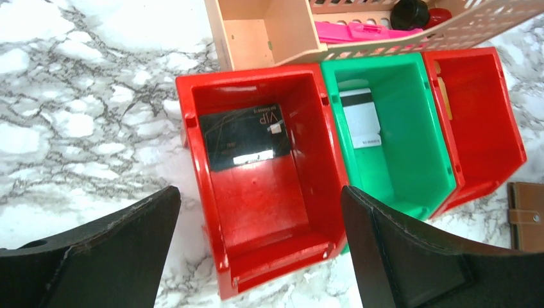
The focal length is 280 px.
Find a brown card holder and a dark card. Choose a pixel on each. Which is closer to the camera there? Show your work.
Brown card holder: at (526, 192), depth: about 40.4 cm
Dark card: at (244, 134), depth: about 28.3 cm
Depths: 28.3 < 40.4
Answer: dark card
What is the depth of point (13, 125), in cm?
22.4
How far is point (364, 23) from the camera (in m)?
0.321
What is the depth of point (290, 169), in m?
0.300
